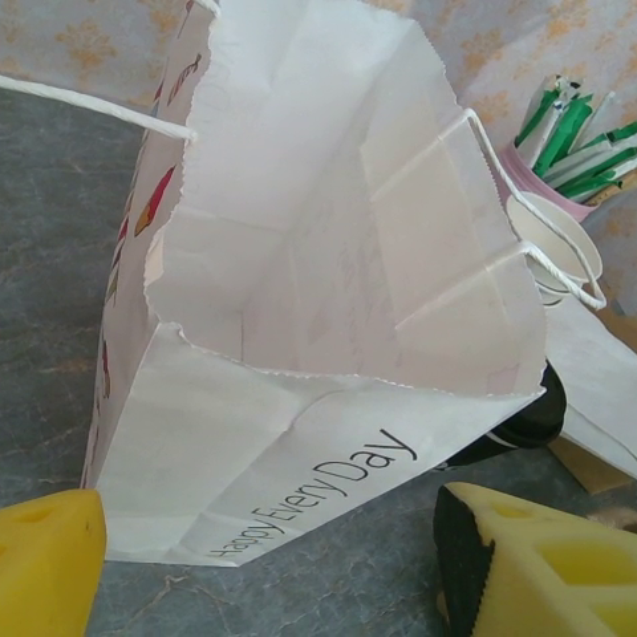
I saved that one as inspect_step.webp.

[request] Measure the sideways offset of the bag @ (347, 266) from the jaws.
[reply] 4.3 cm to the right
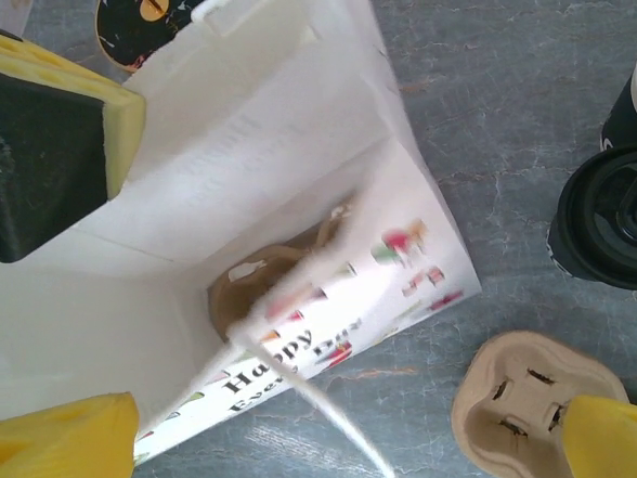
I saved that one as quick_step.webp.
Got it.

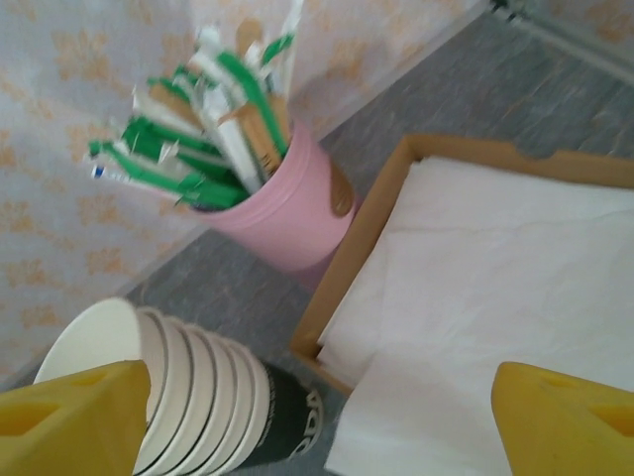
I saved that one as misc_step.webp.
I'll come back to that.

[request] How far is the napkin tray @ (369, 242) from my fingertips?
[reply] 25.9 cm
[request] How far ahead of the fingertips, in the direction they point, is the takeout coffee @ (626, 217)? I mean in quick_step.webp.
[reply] 15.7 cm
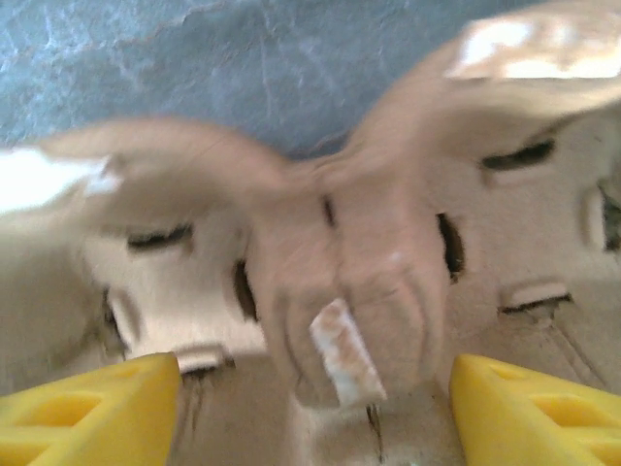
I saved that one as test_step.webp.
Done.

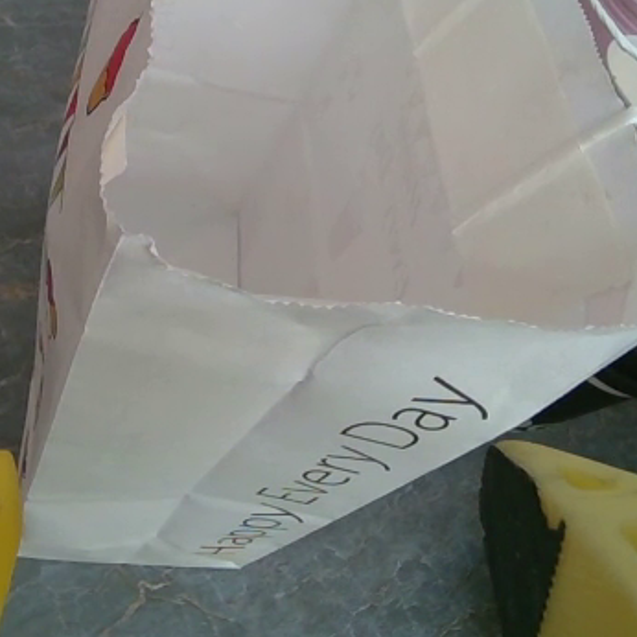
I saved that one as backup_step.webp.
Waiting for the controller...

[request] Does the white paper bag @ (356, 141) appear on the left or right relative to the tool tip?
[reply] Right
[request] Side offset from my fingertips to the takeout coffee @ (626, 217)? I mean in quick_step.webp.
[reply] 15.7 cm to the right
